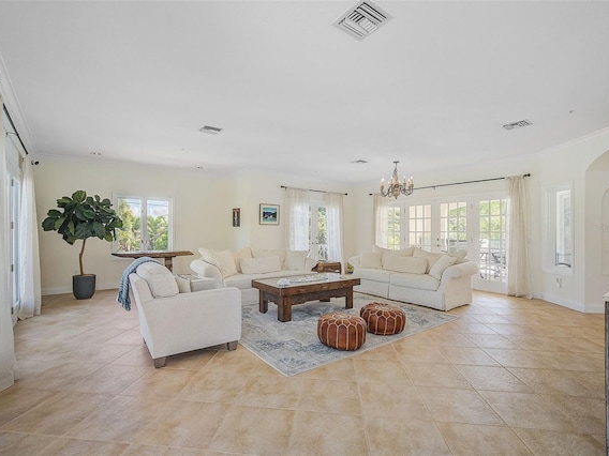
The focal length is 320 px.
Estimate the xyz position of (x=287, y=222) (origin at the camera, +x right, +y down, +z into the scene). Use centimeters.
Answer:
(-40, -14, 735)

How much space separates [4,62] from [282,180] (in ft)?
17.3

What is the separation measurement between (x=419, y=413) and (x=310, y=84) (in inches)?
109

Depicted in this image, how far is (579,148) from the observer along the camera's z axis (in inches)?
188

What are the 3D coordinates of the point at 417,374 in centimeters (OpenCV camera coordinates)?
(94, 122, 266)

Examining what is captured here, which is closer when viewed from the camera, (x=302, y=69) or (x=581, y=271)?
(x=302, y=69)

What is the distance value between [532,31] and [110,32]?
290 centimetres

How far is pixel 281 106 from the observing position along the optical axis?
345 cm

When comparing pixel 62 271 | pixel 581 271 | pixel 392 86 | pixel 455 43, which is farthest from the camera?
pixel 62 271

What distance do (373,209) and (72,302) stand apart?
6.62 metres

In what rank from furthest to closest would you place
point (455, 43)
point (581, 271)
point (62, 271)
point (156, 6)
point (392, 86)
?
point (62, 271) > point (581, 271) > point (392, 86) > point (455, 43) > point (156, 6)

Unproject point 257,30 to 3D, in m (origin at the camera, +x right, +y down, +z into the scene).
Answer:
(-0.32, -1.35, 2.14)

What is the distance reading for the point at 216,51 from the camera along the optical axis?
93.8 inches

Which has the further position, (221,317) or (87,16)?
(221,317)

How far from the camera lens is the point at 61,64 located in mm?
2540

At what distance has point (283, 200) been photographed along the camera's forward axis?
24.2 feet

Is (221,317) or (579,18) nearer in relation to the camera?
(579,18)

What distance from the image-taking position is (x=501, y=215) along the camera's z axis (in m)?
6.11

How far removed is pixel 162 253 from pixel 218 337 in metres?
3.46

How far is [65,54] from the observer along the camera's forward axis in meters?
2.39

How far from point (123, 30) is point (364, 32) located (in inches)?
64.6

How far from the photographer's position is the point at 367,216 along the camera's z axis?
8.57 meters

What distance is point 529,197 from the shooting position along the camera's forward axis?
5.72 m
